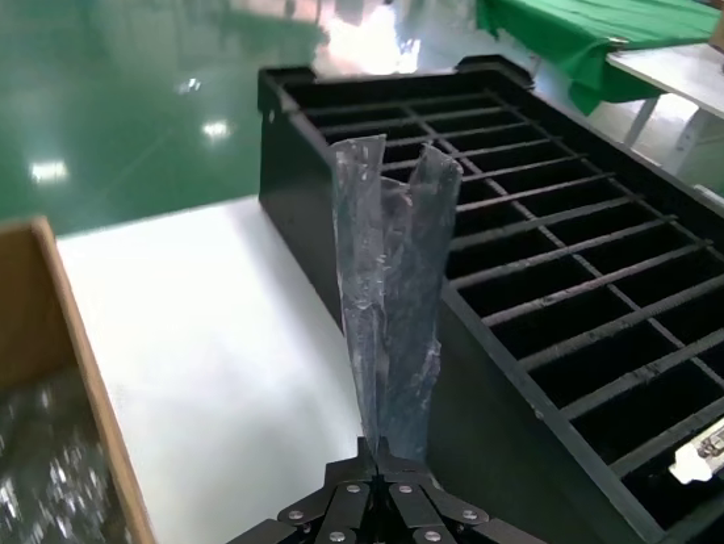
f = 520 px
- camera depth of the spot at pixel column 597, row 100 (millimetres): 1507
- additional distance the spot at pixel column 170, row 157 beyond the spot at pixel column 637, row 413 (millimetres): 1830
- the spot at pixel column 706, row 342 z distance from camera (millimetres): 380
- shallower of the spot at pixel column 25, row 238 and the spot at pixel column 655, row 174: spot at pixel column 25, row 238
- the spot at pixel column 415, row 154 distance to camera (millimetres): 519
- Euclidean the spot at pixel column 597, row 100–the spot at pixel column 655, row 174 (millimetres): 1153
